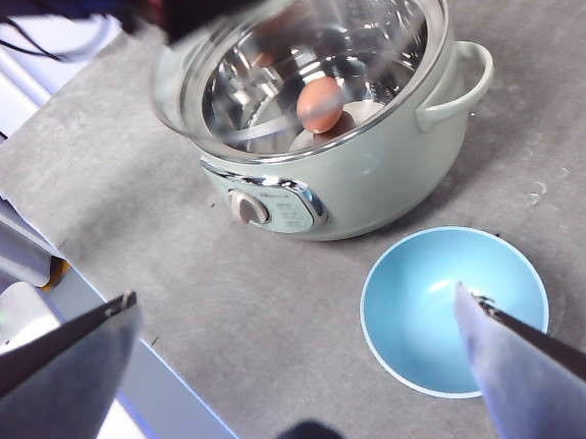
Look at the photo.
In this picture, how far from the camera is the blue bowl-shaped plate at (411, 331)?
[A] 352 mm
[B] 197 mm
A
In this picture, how far from the camera is the brown egg at (320, 104)?
[A] 119 mm
[B] 223 mm
[C] 416 mm
C
Tell me if the brown egg at (320, 104) would slide into a 17 mm opening without touching the sides.
[A] No
[B] Yes
A
How far do you reckon the brown egg at (320, 104) is from the blue bowl-shaped plate at (411, 331)?
[A] 76 mm
[B] 45 mm
[C] 211 mm
[D] 126 mm
C
